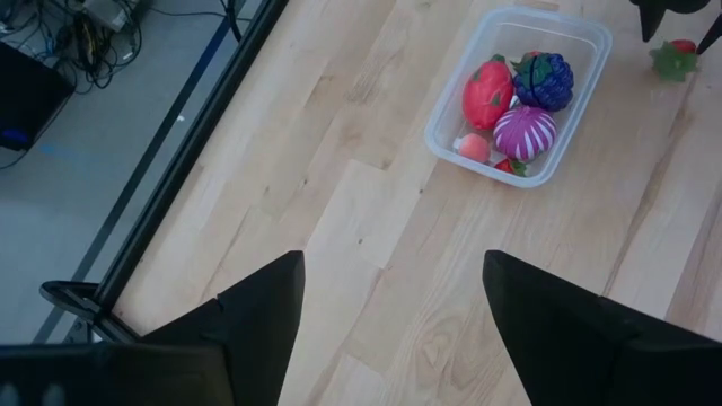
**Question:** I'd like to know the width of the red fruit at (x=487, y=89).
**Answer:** 60 mm

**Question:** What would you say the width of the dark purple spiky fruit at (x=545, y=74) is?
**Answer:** 52 mm

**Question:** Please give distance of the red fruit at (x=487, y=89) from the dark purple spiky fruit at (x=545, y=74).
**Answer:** 50 mm

